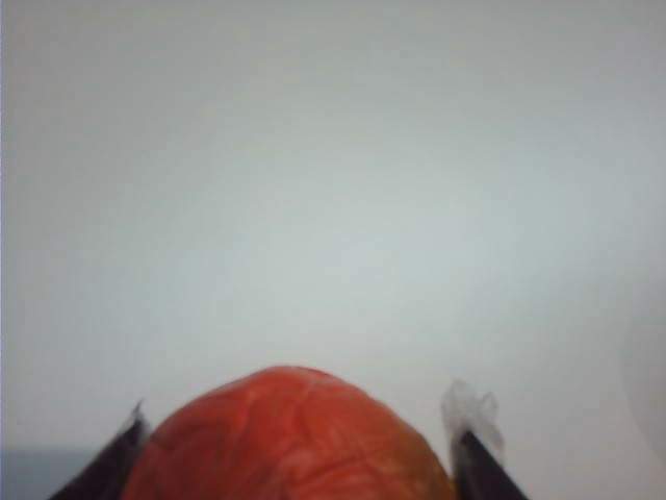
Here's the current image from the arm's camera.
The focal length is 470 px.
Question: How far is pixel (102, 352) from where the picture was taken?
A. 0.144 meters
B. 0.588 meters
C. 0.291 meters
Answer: A

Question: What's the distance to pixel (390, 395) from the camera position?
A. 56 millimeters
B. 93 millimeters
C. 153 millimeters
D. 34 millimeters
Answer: C

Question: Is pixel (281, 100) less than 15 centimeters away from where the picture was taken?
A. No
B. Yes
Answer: A

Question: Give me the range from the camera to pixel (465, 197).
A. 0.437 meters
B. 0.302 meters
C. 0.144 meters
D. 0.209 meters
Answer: D

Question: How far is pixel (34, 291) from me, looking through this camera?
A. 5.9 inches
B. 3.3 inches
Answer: A

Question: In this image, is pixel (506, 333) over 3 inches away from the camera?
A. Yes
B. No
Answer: A

